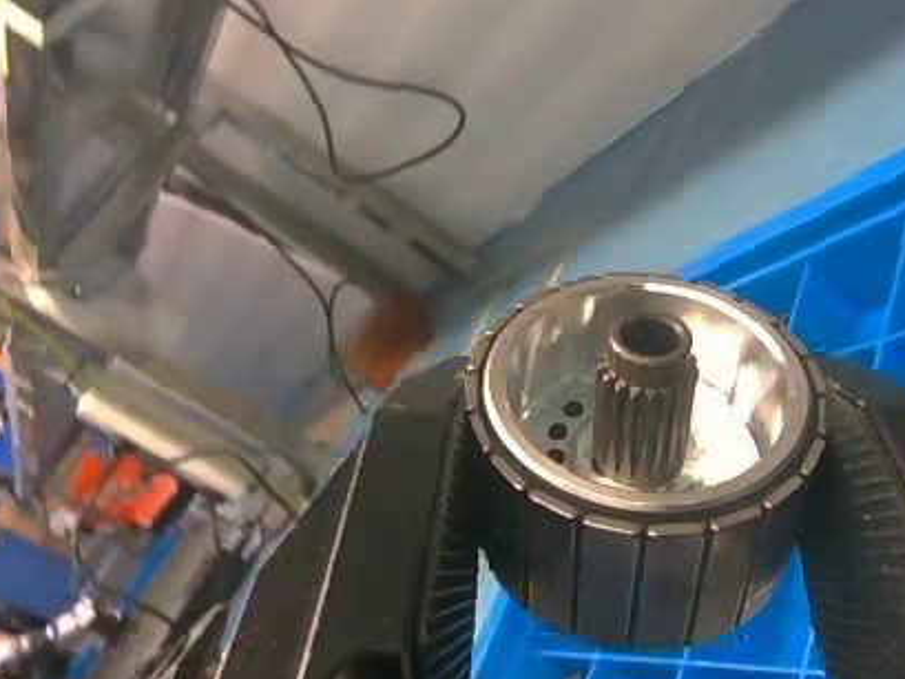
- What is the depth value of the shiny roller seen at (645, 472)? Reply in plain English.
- The shiny roller seen at (645, 472) lies at roughly 81 mm from the camera.
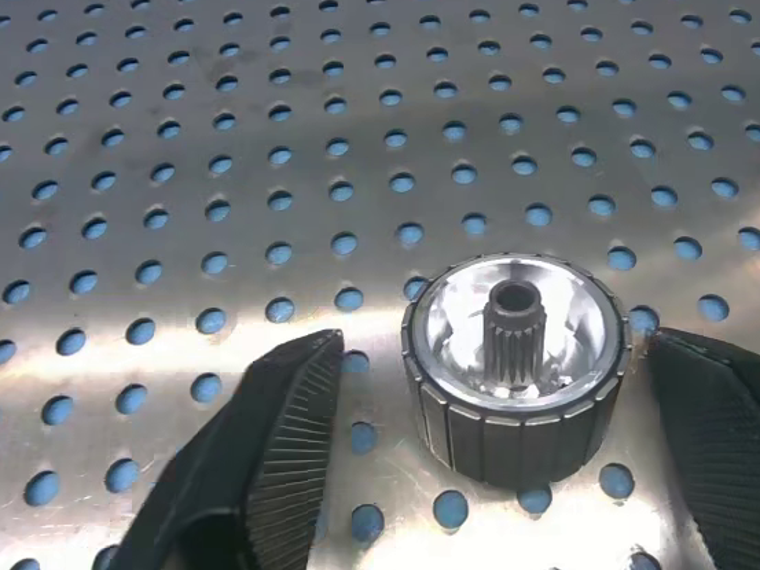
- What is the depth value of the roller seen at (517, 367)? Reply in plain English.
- The roller seen at (517, 367) lies at roughly 88 mm from the camera.
